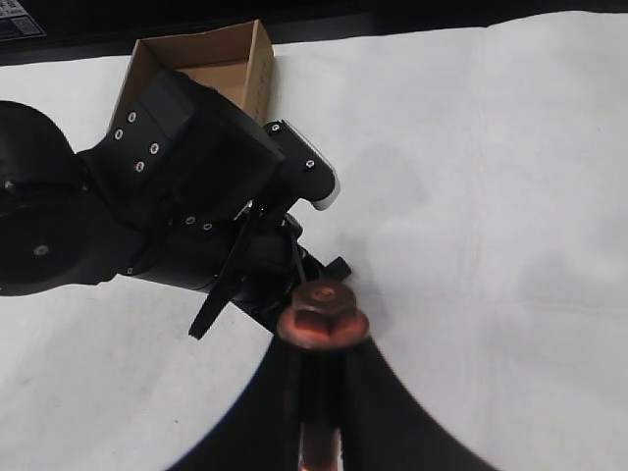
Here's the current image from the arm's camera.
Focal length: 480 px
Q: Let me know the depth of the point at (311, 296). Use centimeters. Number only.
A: 10.3
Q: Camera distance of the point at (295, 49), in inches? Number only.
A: 22.1
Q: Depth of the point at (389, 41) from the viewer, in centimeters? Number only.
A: 53.6
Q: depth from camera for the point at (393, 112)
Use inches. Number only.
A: 19.3
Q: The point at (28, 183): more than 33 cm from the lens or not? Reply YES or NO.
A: NO
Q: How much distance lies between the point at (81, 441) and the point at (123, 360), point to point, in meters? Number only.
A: 0.068
